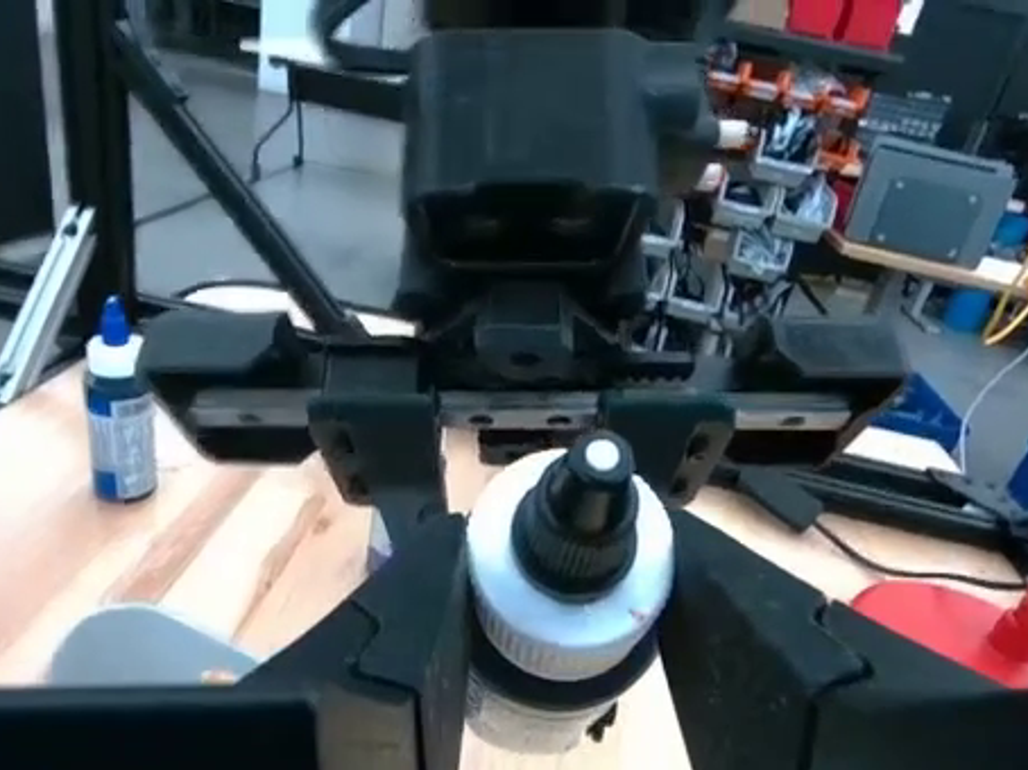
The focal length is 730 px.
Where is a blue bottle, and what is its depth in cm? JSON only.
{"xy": [116, 395], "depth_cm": 38.1}
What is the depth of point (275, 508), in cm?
43.1
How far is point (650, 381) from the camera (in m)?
0.17
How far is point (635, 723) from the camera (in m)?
0.33
